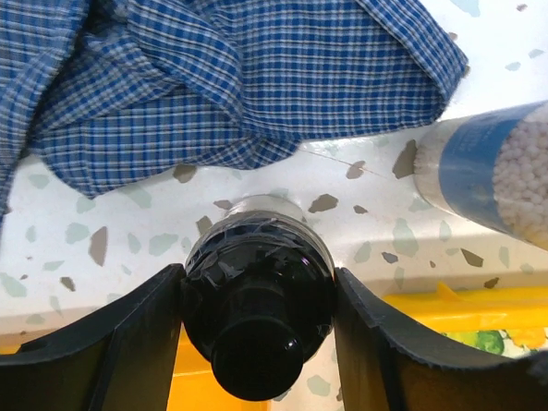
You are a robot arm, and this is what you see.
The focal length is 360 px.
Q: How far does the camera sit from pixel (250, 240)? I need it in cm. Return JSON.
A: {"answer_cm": 12.8}
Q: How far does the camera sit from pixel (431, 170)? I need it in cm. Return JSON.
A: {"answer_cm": 19.7}
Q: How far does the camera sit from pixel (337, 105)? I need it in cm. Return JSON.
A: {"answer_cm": 19.7}
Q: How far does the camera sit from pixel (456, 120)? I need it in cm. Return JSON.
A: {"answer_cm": 20.3}
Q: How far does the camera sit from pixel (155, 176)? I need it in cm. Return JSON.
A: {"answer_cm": 23.4}
